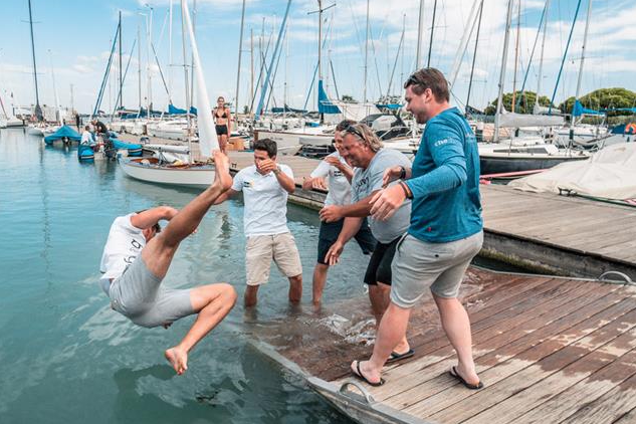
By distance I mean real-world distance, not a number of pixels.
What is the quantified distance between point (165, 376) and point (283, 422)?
1.42 m

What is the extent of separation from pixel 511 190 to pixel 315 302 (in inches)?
383

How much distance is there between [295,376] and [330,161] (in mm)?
2221

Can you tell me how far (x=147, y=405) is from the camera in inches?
161

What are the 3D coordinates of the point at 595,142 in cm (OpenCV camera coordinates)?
(1538, -390, 2641)

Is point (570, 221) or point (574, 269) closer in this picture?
point (574, 269)

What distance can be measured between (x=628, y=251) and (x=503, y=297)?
330 cm

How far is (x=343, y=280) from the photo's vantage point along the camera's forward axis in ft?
24.9

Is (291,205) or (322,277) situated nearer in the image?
(322,277)

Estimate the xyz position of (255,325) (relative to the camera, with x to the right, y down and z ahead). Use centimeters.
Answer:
(-76, 137, 547)

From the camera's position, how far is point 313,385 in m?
3.69

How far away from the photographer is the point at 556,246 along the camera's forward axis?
8.02 m

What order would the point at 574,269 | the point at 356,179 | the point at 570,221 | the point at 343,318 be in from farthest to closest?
1. the point at 570,221
2. the point at 574,269
3. the point at 343,318
4. the point at 356,179

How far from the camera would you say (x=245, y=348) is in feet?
16.4

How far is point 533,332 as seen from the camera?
4.63 m

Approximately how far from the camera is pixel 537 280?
6.34 m

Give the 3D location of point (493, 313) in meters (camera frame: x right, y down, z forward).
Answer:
(1.95, 1.14, 5.21)

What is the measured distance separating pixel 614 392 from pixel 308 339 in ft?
8.77

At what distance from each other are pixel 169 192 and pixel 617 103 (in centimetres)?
6609

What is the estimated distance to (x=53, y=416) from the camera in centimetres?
395

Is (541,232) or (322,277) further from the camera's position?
(541,232)

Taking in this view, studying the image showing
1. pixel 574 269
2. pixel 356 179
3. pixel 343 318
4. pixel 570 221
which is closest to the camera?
pixel 356 179

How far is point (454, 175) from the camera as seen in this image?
106 inches
